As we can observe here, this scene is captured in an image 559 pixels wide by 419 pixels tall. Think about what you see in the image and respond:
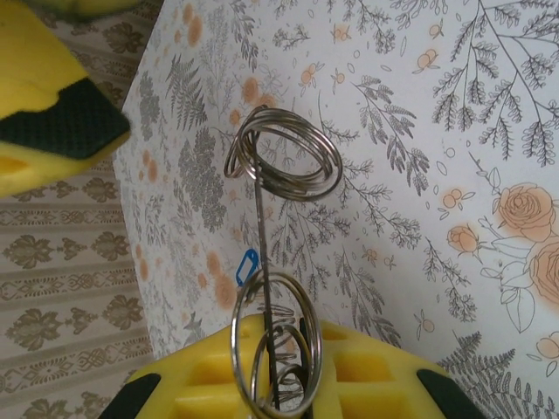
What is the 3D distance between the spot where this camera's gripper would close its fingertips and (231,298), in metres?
0.33

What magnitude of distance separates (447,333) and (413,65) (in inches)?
7.40

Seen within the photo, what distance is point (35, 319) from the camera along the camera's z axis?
0.55 metres

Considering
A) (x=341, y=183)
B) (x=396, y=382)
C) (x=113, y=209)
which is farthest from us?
(x=113, y=209)

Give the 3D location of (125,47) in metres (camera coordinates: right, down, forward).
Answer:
(-0.309, -0.319, 0.662)

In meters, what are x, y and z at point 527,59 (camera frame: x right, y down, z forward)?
(0.140, -0.086, 0.193)

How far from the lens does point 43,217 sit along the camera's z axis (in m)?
0.65

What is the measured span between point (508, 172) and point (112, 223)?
72.6 cm

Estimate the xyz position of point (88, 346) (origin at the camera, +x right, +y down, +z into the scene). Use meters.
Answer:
(-0.331, 0.232, 0.575)

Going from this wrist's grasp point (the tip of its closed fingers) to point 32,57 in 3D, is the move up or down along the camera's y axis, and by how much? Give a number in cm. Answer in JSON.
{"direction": "up", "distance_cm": 6.7}

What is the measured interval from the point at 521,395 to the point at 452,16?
239mm

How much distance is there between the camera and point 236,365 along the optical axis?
7.0 centimetres

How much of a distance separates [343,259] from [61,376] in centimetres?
51.9

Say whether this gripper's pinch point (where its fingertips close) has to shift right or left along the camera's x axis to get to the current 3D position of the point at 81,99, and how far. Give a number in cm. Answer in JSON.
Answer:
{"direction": "left", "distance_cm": 4.3}

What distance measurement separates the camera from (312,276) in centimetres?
31.5

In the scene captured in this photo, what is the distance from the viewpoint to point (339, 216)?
11.51 inches

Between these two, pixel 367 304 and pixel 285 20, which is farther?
pixel 285 20

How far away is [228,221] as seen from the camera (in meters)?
0.42

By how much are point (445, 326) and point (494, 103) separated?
0.15m

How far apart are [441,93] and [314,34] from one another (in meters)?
0.14

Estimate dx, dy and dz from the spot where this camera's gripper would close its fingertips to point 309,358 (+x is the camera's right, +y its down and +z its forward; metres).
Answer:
(0.004, -0.003, -0.022)

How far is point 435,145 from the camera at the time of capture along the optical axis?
232 mm

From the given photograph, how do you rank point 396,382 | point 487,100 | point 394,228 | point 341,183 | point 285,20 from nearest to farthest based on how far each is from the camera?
1. point 396,382
2. point 487,100
3. point 394,228
4. point 341,183
5. point 285,20

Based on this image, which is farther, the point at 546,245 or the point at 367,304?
the point at 367,304

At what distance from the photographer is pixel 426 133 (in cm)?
23.6

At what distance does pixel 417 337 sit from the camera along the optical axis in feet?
0.79
